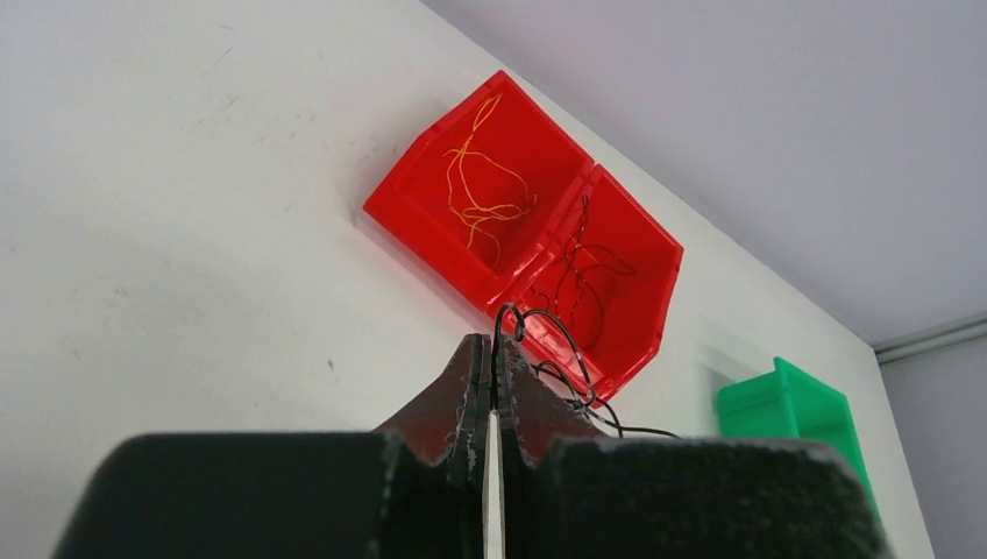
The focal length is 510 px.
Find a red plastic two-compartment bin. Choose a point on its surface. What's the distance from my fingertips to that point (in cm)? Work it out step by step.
Where the fingertips would meet: at (494, 347), depth ~ 14.9 cm
Red plastic two-compartment bin: at (498, 200), depth ~ 47.9 cm
Forward = object depth - fingertip depth = 47.9 - 14.9 = 33.0 cm
Right of the fingertips ~ 0.0 cm
Down from the fingertips ~ -9.8 cm
Total distance = sqrt(forward**2 + right**2 + down**2) = sqrt(33.0**2 + 0.0**2 + (-9.8)**2) = 34.4 cm
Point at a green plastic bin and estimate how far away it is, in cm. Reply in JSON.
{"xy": [779, 404], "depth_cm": 47.1}
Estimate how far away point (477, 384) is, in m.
0.102
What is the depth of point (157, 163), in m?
0.322
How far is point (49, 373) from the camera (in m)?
0.246
